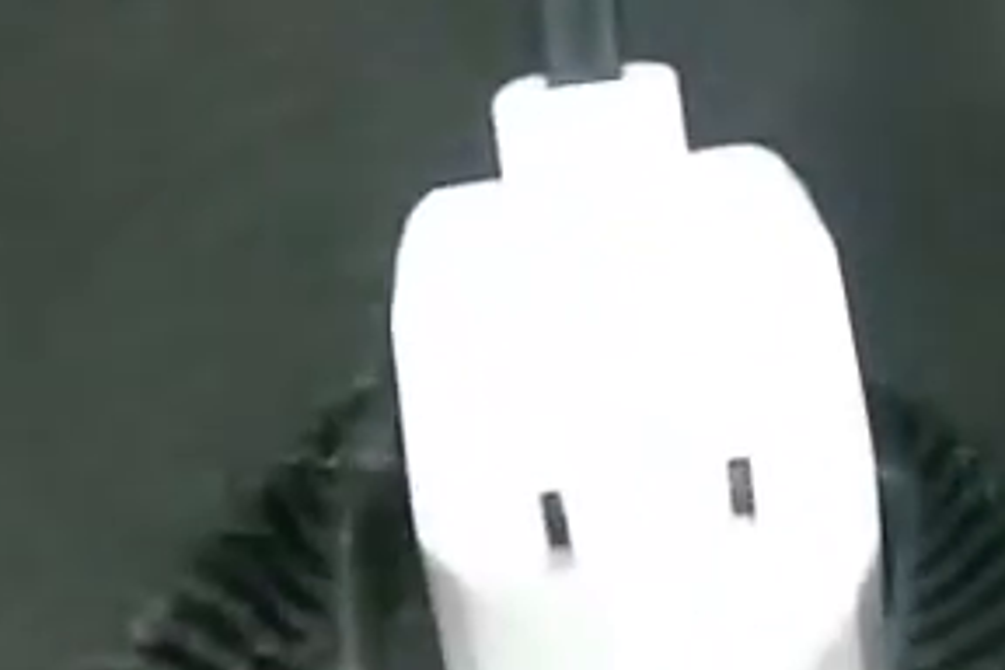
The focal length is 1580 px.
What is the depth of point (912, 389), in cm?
17.5
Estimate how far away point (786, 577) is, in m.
0.115
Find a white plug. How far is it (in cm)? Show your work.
Position in the image: (636, 437)
Edges: (417, 516), (872, 440)
Apparent size = √((872 − 417)² + (516 − 440)²) = 461 px
Physical size ≈ 3.3 cm
Depth = focal length × physical size / apparent size = 1580 × 3.3 / 461 = 11.3 cm
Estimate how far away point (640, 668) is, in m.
0.116
